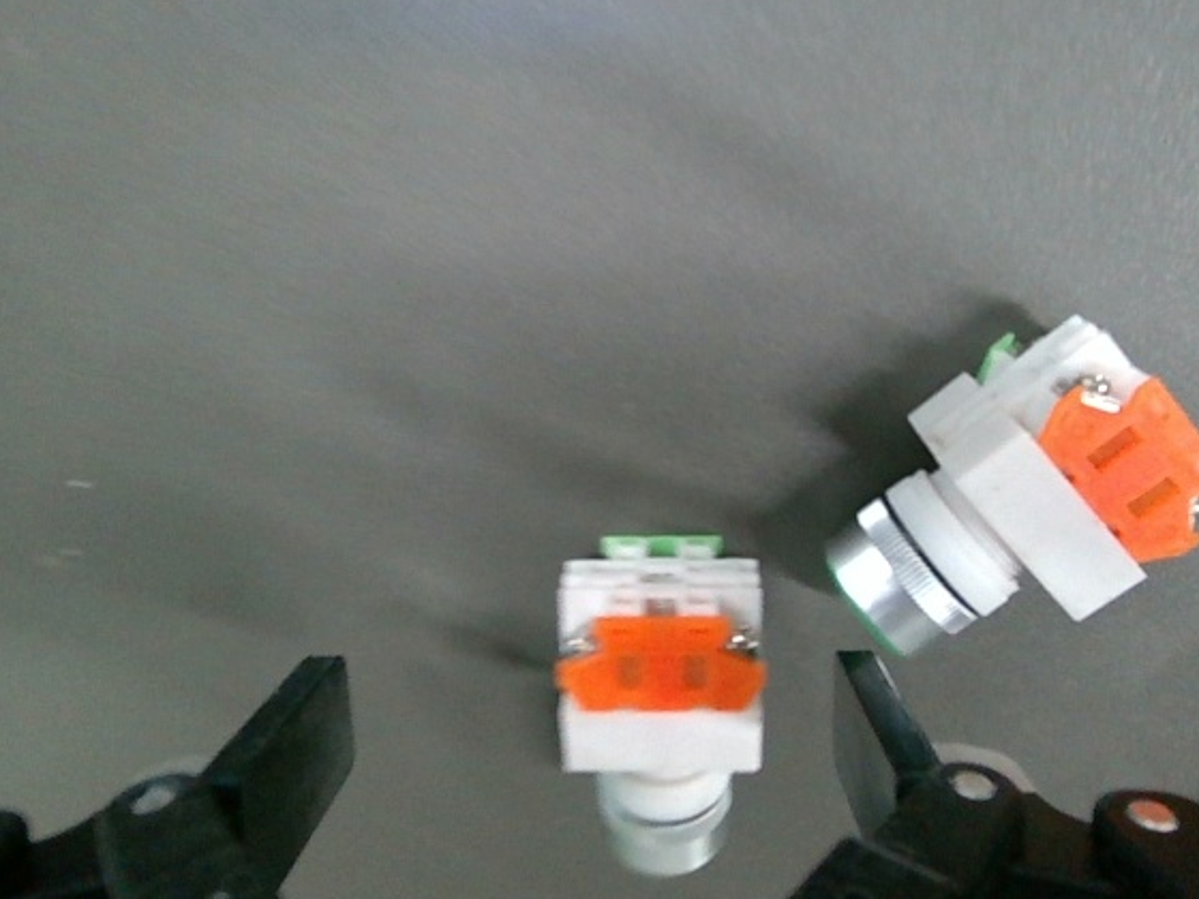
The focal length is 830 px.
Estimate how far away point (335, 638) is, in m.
0.181
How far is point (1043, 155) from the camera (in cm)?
14.2
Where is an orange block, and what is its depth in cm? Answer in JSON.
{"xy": [1137, 461], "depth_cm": 13.0}
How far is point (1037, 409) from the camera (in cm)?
13.2
